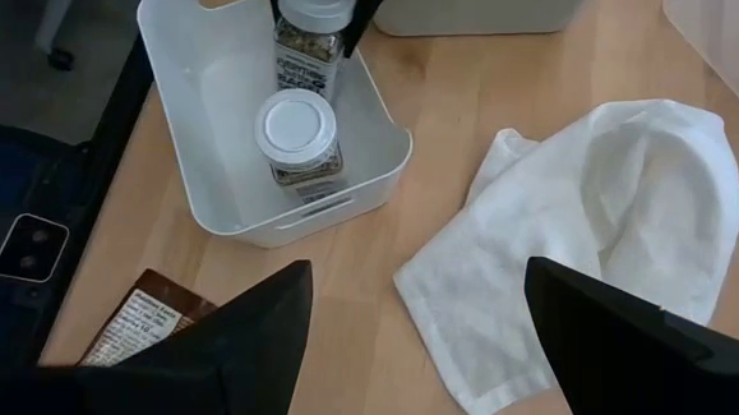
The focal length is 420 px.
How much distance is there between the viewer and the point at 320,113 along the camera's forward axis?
0.225m

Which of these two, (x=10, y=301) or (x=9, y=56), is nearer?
(x=10, y=301)

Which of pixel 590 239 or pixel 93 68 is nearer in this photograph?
pixel 590 239

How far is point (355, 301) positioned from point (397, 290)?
0.106 ft

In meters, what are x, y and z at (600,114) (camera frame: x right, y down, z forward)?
(0.179, -0.072, 0.316)

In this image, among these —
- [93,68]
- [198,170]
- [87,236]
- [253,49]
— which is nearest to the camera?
[198,170]

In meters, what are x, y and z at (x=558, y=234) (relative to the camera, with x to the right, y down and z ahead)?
(0.134, 0.019, 0.291)

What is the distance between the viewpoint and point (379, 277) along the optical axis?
0.312 m

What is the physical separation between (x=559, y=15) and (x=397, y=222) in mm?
226

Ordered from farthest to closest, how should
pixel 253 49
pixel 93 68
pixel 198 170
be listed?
pixel 93 68 > pixel 253 49 > pixel 198 170

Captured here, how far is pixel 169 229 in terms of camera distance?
32.9cm

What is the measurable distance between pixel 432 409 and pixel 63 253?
0.294 meters

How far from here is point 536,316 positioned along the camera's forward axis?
0.099 meters

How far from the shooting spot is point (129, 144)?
352mm

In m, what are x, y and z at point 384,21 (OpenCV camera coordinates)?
(0.013, -0.161, 0.357)

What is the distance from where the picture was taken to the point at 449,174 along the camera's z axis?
335 mm

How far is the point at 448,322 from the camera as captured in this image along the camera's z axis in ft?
0.963

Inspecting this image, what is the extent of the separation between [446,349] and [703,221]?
182 mm

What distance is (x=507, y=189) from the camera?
30.0cm

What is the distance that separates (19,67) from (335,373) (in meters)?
1.638

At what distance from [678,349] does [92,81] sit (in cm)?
163.0

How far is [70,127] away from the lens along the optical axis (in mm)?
1283

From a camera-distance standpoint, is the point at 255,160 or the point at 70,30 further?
the point at 70,30
